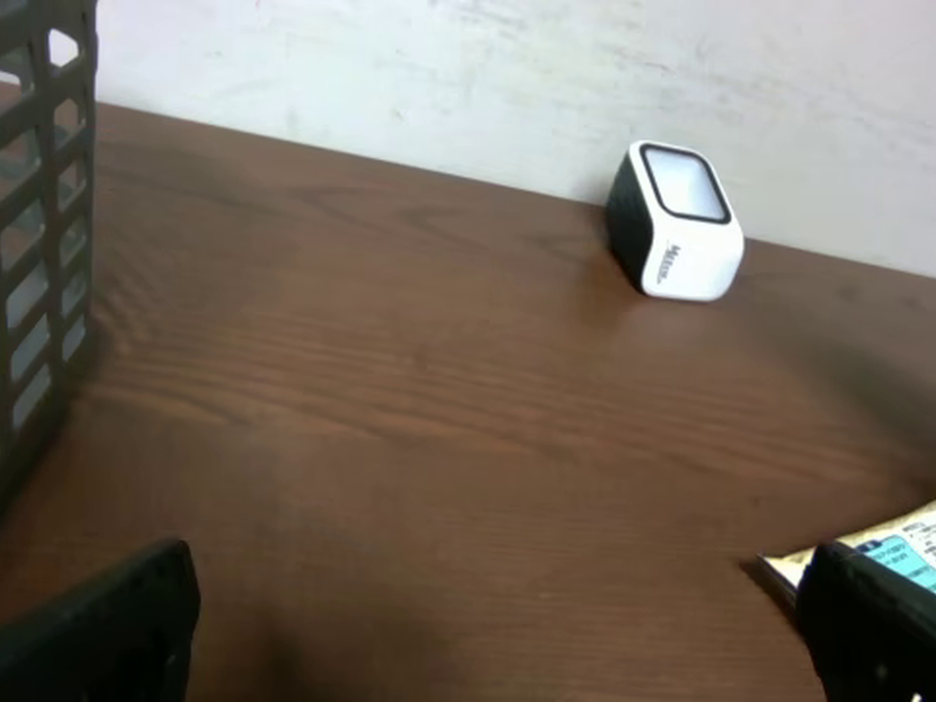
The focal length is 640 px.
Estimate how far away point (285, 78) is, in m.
0.53
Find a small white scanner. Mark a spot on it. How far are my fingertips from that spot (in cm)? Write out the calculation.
Where the fingertips would meet: pixel (488, 577), depth ≈ 9.5 cm
Small white scanner: pixel (677, 240), depth ≈ 48.4 cm
Forward = object depth - fingertip depth = 48.4 - 9.5 = 38.9 cm
Right of the fingertips ≈ 14.1 cm
Down from the fingertips ≈ -12.0 cm
Total distance = √(forward² + right² + down²) = √(38.9² + 14.1² + (-12.0)²) = 43.1 cm
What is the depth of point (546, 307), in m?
0.46
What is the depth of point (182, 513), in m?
0.26
